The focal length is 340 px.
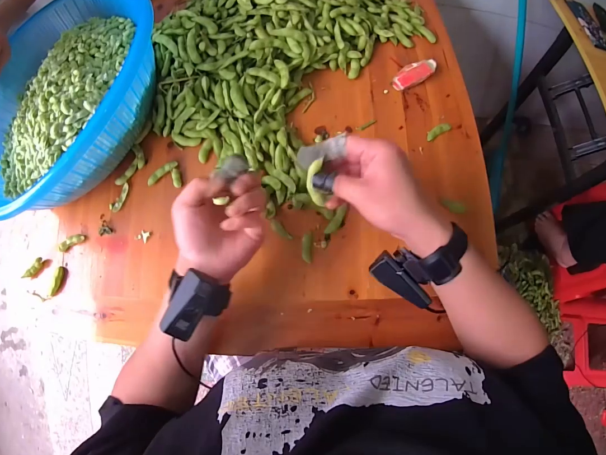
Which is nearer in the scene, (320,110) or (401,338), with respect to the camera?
(401,338)

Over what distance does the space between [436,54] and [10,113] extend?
0.79 m

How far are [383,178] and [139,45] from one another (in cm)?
32.0

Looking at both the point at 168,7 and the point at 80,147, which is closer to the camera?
the point at 80,147

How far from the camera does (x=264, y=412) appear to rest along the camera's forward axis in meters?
0.24

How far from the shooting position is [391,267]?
33.2 cm

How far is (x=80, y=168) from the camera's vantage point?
36.8 centimetres

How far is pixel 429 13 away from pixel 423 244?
46.2cm

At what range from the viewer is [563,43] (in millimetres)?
619

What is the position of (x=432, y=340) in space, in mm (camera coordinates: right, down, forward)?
(164, 138, 391)

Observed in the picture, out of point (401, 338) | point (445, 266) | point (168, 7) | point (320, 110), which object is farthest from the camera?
point (168, 7)

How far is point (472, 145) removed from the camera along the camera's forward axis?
17.08 inches

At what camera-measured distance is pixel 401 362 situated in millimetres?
272

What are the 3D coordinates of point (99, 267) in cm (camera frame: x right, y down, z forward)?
(-29.9, 5.6, 44.0)

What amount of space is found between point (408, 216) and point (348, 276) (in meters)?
0.14

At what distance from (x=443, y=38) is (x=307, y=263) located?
0.44 meters

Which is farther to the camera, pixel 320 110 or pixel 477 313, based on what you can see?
pixel 320 110

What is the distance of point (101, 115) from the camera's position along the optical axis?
321 mm

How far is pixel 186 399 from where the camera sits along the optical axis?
33.4cm

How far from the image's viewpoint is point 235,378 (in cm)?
28.1

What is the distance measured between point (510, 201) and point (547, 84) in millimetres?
619

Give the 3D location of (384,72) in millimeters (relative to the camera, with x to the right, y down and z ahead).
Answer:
(125, -232, 470)

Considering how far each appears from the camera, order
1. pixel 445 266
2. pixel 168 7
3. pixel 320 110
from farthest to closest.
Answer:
pixel 168 7 → pixel 320 110 → pixel 445 266
